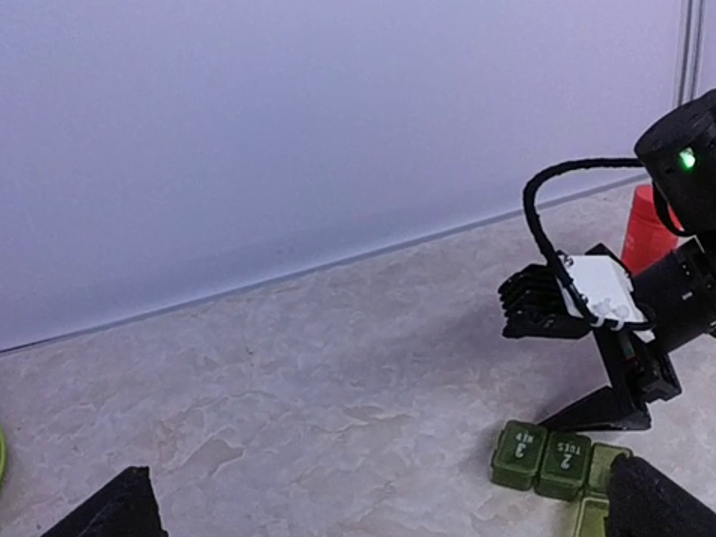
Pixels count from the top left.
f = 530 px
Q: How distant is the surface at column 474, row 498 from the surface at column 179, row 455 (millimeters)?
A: Looks like 201 mm.
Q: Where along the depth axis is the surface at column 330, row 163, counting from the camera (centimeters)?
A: It's about 54.3 cm away.
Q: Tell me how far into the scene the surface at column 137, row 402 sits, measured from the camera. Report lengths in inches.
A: 15.4 in from the camera.
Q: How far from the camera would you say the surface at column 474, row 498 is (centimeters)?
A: Approximately 30.7 cm.
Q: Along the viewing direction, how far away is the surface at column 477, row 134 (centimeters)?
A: It's roughly 60.8 cm from the lens.
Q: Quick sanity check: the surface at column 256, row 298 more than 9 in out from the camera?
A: Yes
